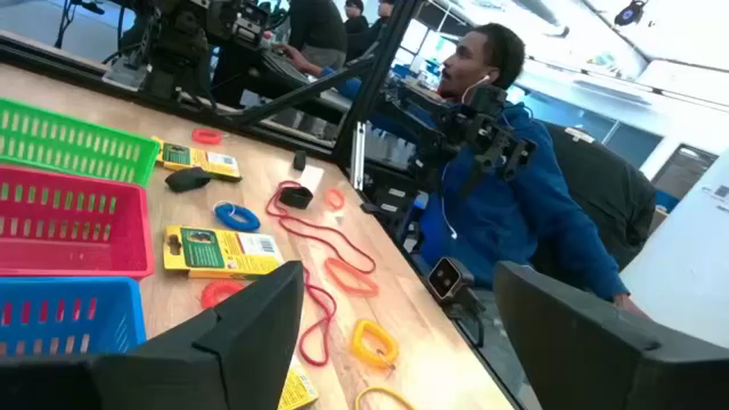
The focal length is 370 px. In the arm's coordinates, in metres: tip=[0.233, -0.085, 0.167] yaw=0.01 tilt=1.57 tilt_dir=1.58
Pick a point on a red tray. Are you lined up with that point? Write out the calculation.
Red tray: pixel (74, 221)
Going straight down, the gripper lands: below the image
Offset right in the image ≈ -0.196 m
Offset up in the image ≈ 0.165 m
Image right, in the arm's axes = (cos(yaw), sin(yaw)) = (cos(0.01), sin(0.01)) = (1.000, 0.010)
Image up, in the arm's axes = (-sin(yaw), cos(yaw)) = (-0.010, 1.000)
Move = offset right · image right + offset up · image up = -0.196 · (1.000, 0.010) + 0.165 · (-0.010, 1.000) = (-0.198, 0.163) m
New position = tip + move = (0.233, -0.085) + (-0.198, 0.163) = (0.035, 0.078) m
Length of the move = √((-0.198)² + 0.163²) = 0.256 m
Lined up (within 0.02 m)? 0.256 ≥ 0.02, so no
